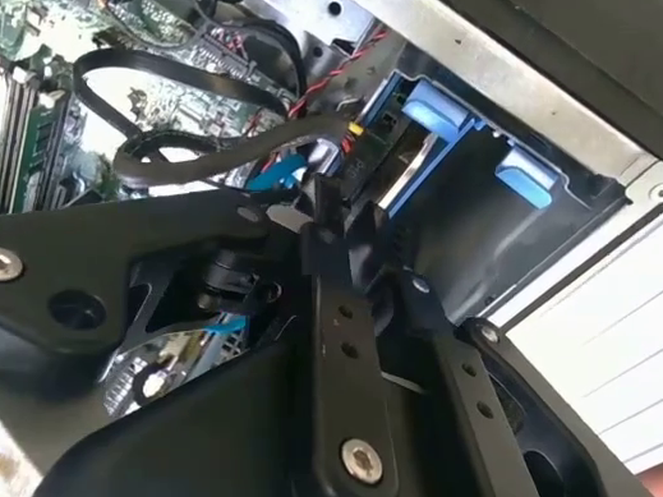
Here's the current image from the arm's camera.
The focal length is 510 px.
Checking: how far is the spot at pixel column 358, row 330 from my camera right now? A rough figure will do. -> Along the camera's viewing axis, the spot at pixel column 358, row 330 is 0.09 m out.
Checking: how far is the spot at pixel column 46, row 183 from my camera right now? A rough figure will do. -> Along the camera's viewing axis, the spot at pixel column 46, row 183 is 0.36 m out.
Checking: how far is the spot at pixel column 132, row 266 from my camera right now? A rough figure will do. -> Along the camera's viewing axis, the spot at pixel column 132, row 266 is 0.08 m out.
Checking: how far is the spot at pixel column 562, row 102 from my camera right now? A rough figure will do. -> Along the camera's viewing axis, the spot at pixel column 562, row 102 is 0.11 m out.
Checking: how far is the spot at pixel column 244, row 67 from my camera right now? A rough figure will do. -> Along the camera's viewing axis, the spot at pixel column 244, row 67 is 0.28 m out.
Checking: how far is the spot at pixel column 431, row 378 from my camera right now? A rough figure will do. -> Along the camera's viewing axis, the spot at pixel column 431, row 378 is 0.09 m out.
